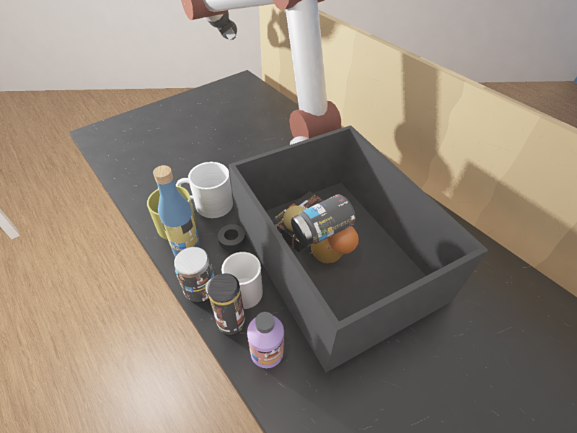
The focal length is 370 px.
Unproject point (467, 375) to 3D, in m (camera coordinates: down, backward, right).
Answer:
(0.277, -0.641, 0.311)

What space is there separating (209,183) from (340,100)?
51.1 cm

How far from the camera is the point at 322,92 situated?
2.822ft

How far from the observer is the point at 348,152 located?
87.6 centimetres

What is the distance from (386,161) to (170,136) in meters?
0.650

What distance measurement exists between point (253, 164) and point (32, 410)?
4.748ft

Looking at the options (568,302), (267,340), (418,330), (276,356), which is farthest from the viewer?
(568,302)

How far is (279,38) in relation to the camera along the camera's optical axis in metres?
1.242

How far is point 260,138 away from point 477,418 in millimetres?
836

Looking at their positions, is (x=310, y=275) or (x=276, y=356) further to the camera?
(x=310, y=275)

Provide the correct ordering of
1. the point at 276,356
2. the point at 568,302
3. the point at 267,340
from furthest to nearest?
the point at 568,302, the point at 276,356, the point at 267,340

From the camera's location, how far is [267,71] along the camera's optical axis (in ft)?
4.572

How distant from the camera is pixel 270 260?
2.335 feet

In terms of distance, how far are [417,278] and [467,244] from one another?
161mm

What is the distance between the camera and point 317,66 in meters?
0.827

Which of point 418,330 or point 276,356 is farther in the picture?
point 418,330

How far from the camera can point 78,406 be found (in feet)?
4.781

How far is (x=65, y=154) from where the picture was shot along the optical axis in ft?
8.167

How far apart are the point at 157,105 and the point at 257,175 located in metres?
0.605

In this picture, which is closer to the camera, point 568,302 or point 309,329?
point 309,329

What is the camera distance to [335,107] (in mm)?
901

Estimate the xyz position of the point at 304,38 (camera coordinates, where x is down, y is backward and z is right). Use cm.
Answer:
(-38.3, -79.2, 3.5)

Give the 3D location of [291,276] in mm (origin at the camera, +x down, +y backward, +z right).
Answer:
(102, -622, 5)
